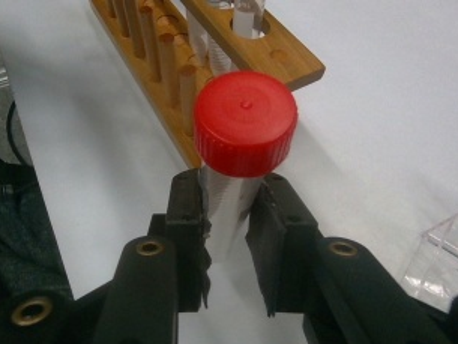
[request] Depth of the red cap at <245, 110> from the viewer? Report lengths in centimeters.
[reply] 5.1 cm
[request] Check whether the width of the red cap at <245, 110> is under 3 cm.
[reply] yep
